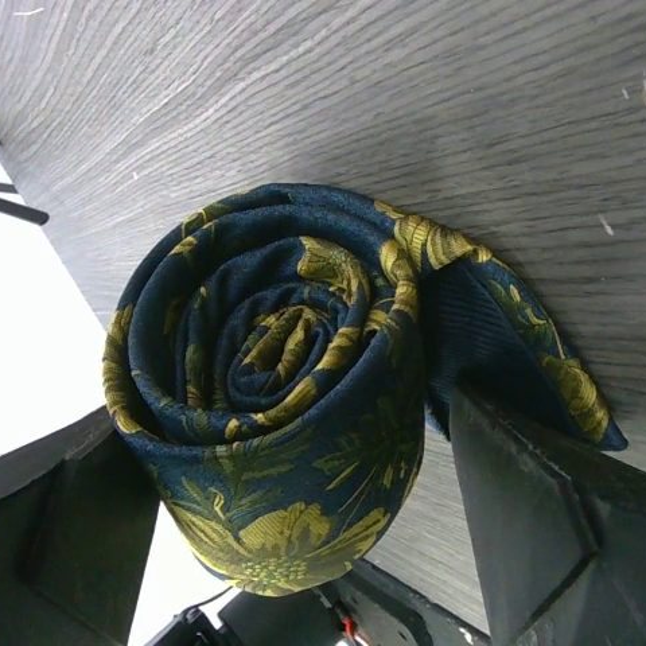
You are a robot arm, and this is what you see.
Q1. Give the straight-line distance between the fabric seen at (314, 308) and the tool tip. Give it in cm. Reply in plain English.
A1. Distance from the fingertips to the fabric: 2.7 cm.

